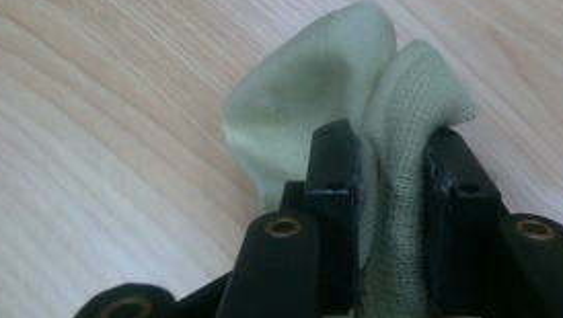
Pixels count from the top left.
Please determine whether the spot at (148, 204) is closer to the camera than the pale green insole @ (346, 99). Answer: No.
